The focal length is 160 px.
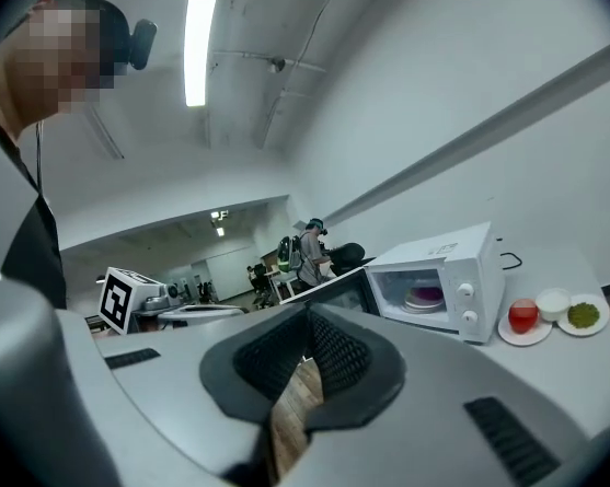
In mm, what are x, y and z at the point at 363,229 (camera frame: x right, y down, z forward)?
(779, -184, 2136)

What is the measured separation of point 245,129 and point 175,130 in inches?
47.51

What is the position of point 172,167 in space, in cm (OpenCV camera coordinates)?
(-225.2, -120.6, 219.1)

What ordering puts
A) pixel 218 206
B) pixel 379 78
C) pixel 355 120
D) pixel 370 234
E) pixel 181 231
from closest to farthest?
pixel 379 78 < pixel 355 120 < pixel 370 234 < pixel 218 206 < pixel 181 231

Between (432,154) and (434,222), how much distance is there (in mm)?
615

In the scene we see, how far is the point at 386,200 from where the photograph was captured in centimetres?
167.3

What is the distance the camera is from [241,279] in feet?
16.148

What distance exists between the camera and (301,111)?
213.4cm

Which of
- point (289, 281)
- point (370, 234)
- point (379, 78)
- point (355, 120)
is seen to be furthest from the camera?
point (289, 281)

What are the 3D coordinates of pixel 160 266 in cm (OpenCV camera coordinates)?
(-420.9, 77.0, 400.8)

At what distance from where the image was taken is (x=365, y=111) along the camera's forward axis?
1.302m

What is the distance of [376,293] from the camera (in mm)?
654

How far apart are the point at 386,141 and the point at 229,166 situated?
2.550 m

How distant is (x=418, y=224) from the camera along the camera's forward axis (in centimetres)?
142.8

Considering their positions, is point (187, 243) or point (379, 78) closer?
point (379, 78)

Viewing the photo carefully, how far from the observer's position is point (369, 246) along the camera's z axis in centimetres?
213.2

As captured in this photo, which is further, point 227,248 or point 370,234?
point 227,248

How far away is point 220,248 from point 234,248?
43.0cm

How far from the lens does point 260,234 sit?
5120 millimetres

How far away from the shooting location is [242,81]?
1469 mm

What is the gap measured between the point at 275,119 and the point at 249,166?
96.9 centimetres

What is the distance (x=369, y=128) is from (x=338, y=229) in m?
1.539

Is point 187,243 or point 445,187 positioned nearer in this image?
point 445,187
